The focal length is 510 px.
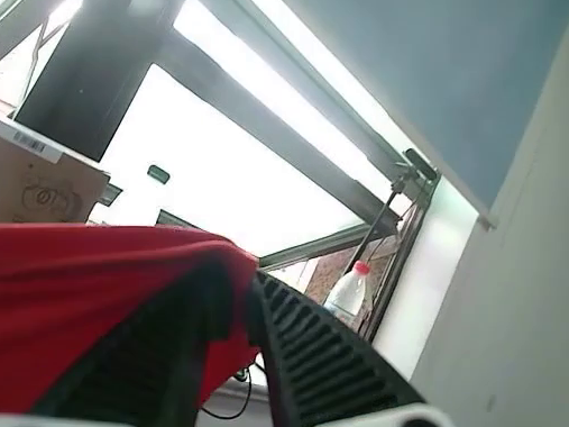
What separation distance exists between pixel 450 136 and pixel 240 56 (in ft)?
0.951

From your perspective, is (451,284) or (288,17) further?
(451,284)

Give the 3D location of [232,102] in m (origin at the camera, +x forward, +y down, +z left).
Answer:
(0.640, -0.141, 0.066)

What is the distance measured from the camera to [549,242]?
0.847 metres

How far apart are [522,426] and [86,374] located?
2.930ft

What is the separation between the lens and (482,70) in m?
0.712

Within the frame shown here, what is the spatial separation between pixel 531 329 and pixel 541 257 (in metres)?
0.113

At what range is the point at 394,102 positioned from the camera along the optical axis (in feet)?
1.982

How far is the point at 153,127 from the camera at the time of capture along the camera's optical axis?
0.678 meters

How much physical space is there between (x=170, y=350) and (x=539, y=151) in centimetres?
83.8

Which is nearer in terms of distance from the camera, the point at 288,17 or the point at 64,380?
the point at 64,380

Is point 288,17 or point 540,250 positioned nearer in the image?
point 288,17

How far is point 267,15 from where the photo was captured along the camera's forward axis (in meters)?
0.596

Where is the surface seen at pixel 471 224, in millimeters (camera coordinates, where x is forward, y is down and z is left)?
(714, 14, -255)

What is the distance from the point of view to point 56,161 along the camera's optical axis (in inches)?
19.49

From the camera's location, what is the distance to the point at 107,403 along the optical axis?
0.085 m

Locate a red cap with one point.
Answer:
[361, 267]

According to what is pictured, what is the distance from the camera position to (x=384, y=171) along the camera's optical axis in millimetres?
718
